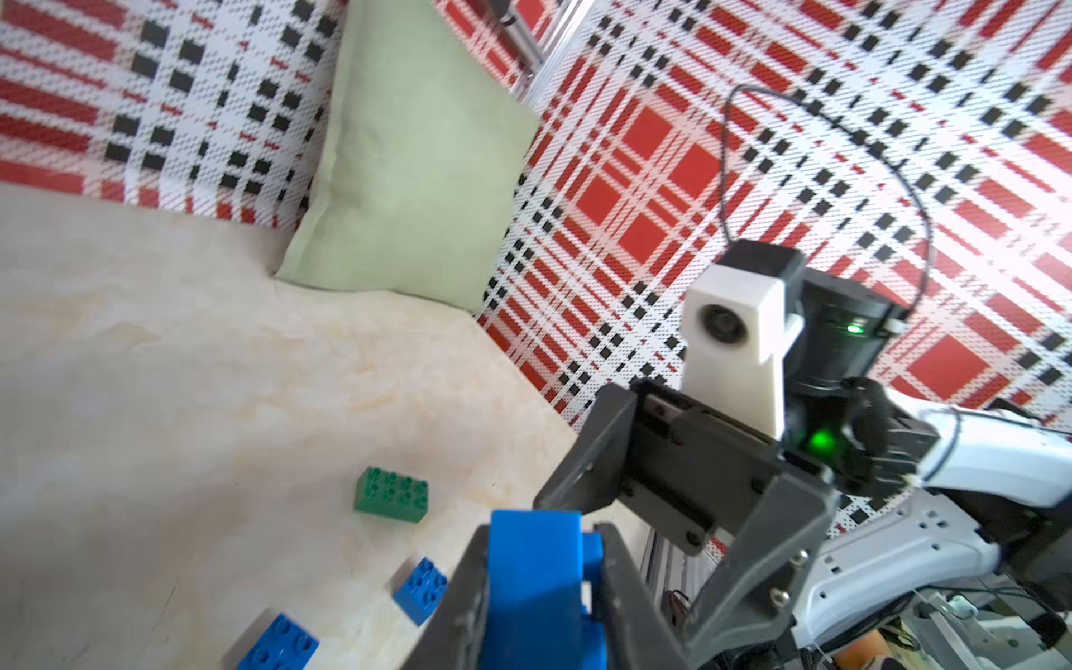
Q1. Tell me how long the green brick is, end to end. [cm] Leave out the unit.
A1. 6.6

